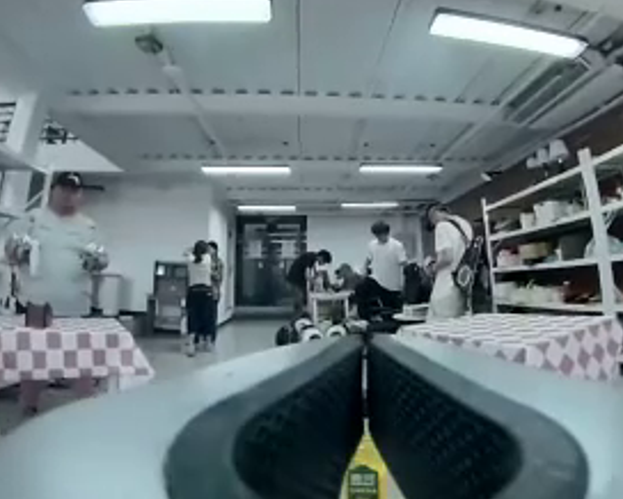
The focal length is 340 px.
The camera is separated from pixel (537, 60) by 248 cm.
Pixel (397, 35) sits 235 cm from the camera.
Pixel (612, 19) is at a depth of 174 cm.
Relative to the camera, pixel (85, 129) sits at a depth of 394 cm.
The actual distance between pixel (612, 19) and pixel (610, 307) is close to 246 cm.
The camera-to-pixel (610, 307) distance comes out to 235 cm.
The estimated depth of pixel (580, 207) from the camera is 282 cm.
